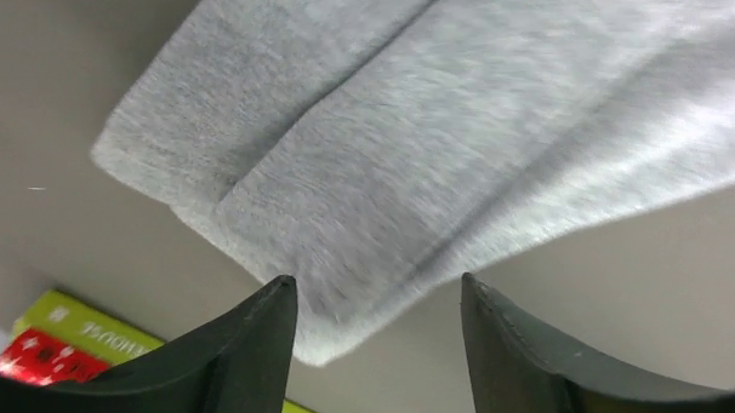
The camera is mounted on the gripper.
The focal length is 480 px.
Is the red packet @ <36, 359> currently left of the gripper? yep
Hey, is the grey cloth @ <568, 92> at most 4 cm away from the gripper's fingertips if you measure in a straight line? nope
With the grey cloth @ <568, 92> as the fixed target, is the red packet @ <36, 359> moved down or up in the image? up
